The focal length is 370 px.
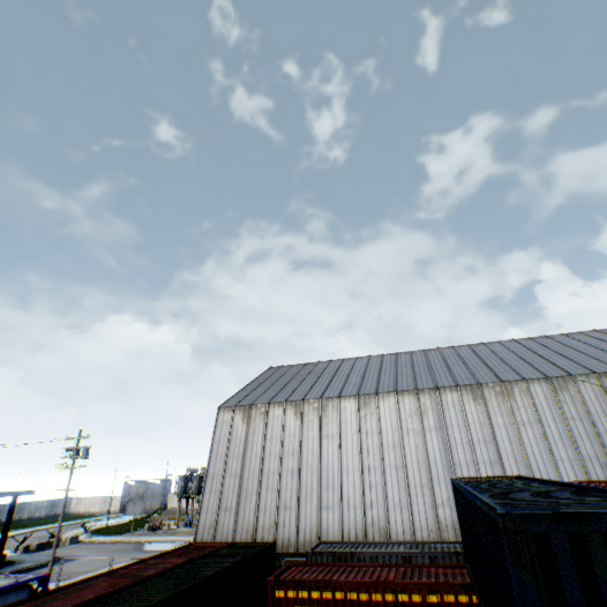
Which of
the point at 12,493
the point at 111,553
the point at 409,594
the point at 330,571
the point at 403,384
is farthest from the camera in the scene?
the point at 111,553

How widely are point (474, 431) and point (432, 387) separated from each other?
12.9ft

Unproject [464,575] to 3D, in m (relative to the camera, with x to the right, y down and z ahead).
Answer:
(5.86, 9.91, 13.70)

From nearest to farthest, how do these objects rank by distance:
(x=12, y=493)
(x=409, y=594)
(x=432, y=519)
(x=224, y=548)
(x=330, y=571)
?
1. (x=409, y=594)
2. (x=330, y=571)
3. (x=224, y=548)
4. (x=432, y=519)
5. (x=12, y=493)

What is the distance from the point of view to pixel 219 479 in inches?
1089

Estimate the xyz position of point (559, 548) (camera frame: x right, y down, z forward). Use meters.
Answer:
(2.93, 2.82, 4.27)

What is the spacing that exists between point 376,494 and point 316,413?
6819 mm

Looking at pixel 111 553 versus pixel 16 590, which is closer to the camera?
pixel 16 590

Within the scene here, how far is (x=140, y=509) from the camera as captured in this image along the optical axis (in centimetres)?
7716

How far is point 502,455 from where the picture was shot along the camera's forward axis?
23.0 meters

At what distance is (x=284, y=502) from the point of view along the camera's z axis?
83.3 ft

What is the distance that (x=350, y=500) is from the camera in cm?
2427

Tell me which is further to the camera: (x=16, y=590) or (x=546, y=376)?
(x=546, y=376)

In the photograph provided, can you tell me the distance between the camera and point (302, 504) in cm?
2497

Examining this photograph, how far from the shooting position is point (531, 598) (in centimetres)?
418

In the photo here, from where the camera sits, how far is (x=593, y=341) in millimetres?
31291

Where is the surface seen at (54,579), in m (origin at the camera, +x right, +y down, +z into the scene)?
(-19.01, 21.25, 29.96)

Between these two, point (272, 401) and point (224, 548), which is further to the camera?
point (272, 401)

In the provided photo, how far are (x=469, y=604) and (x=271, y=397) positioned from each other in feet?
67.9

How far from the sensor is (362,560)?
1791cm

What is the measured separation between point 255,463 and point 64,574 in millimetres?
19378

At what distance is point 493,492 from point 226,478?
897 inches

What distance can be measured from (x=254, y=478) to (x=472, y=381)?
17.1 meters
